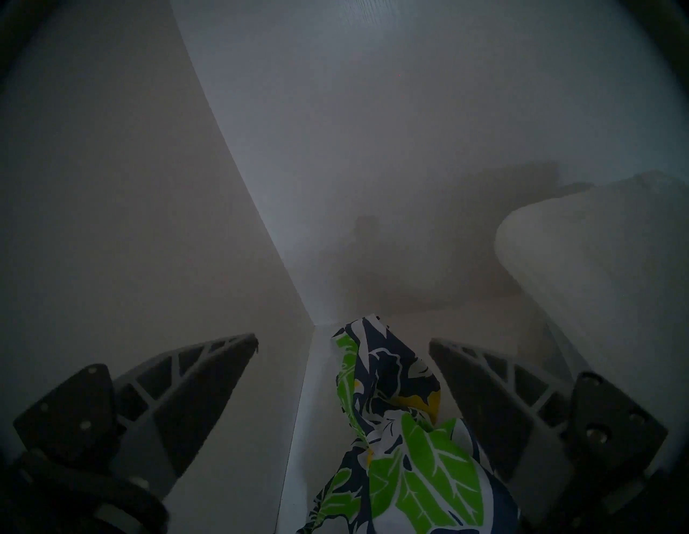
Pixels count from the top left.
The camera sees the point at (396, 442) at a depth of 19.4 cm.
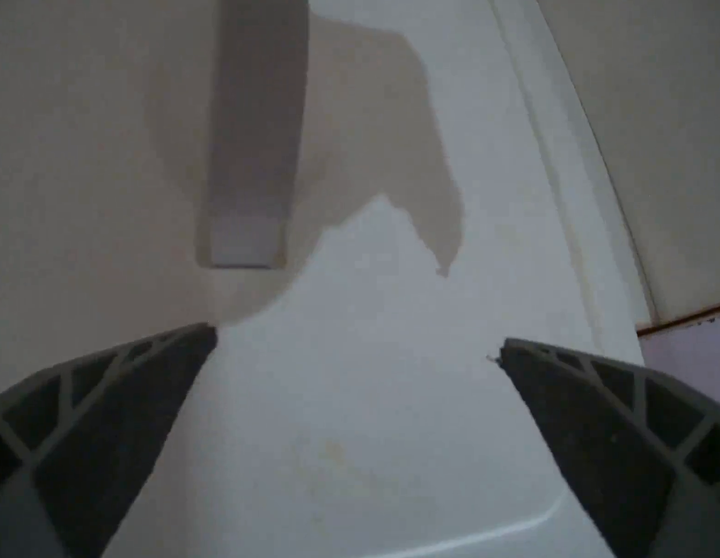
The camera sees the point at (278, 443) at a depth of 12.5 cm.
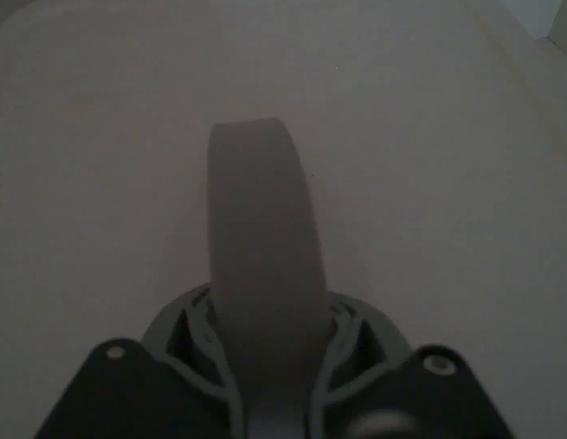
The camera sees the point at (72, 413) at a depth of 6.6 cm.
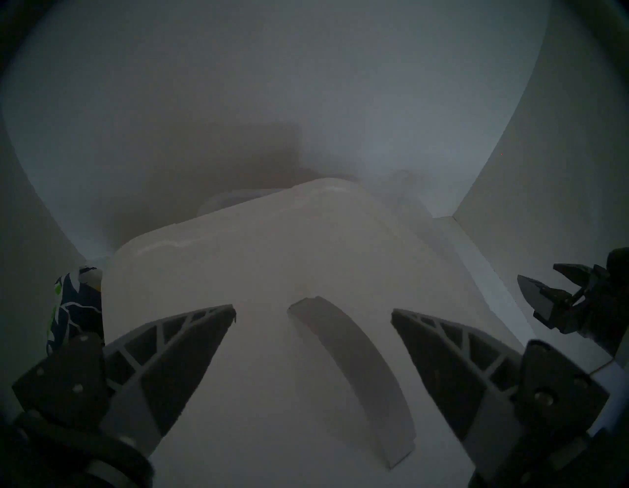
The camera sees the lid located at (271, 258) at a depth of 23.3 cm.
